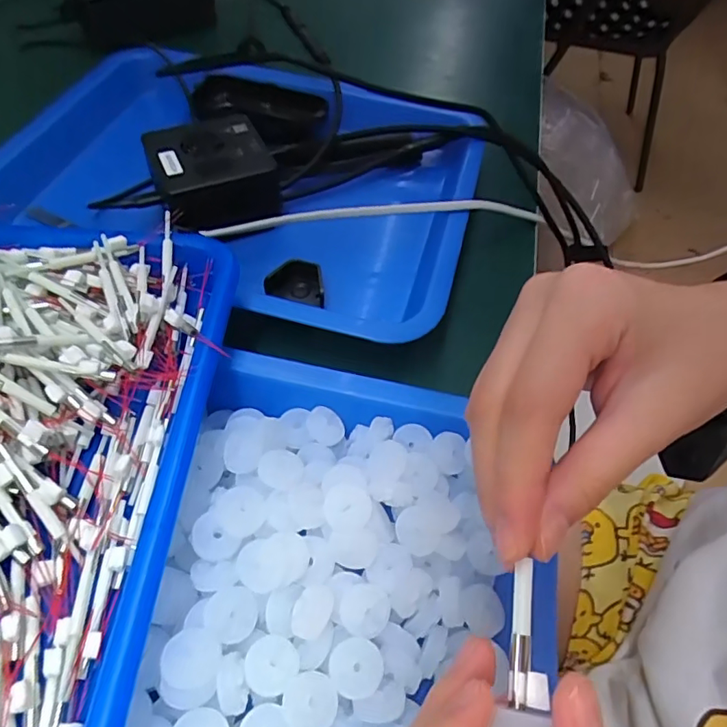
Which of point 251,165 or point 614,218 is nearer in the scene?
point 251,165

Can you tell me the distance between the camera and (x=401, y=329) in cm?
44.3

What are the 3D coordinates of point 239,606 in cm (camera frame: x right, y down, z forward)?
(-5.1, 9.9, 21.9)

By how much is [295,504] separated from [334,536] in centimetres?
2.2

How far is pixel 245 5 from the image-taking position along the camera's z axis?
527mm

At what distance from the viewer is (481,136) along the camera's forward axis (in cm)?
41.5

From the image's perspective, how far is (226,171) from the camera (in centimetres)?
34.6

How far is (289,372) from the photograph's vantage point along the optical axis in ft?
0.932

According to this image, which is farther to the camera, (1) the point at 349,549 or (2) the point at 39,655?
(1) the point at 349,549

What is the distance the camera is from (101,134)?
0.452 m

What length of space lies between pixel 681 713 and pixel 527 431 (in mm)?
304

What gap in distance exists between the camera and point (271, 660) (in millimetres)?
210

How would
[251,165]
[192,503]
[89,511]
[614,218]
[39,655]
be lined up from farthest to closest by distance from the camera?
[614,218], [251,165], [192,503], [89,511], [39,655]

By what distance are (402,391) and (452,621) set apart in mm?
110

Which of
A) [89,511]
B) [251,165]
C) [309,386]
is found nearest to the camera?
[89,511]

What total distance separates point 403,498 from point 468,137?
0.981 ft

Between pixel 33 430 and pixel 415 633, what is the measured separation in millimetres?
180

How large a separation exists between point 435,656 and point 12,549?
0.563ft

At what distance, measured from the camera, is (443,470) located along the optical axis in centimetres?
27.1

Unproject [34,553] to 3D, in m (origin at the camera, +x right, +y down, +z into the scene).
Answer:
(-0.127, 0.073, 0.208)

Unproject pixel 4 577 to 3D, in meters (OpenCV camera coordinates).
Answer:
(-0.135, 0.080, 0.203)

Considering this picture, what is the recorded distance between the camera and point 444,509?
0.833 feet
